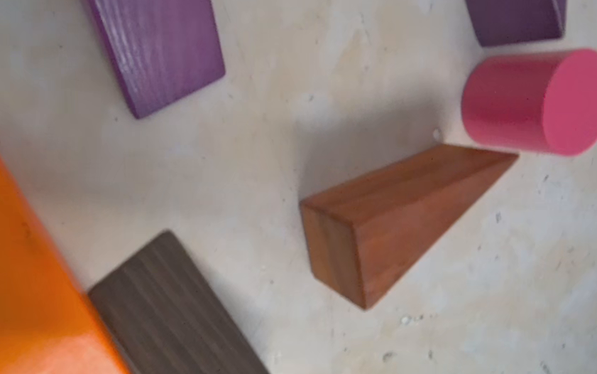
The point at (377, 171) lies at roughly 17 cm from the camera.
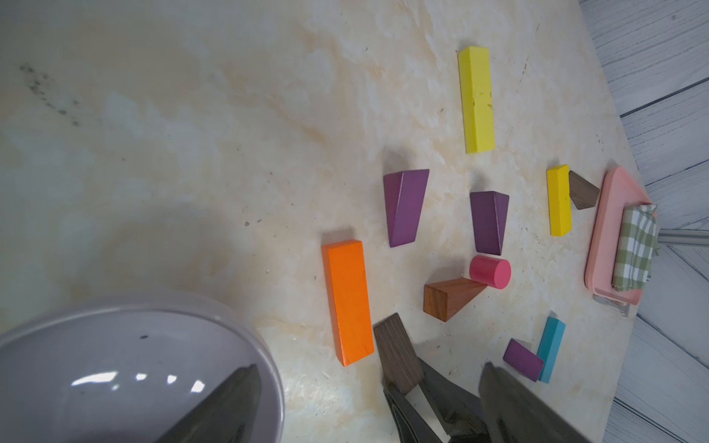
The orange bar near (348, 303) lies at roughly 19 cm from the camera.
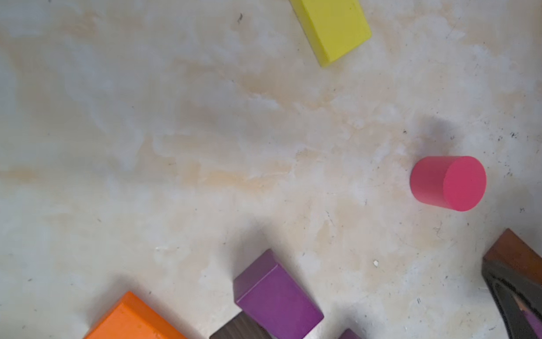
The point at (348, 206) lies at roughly 18 cm from the camera.
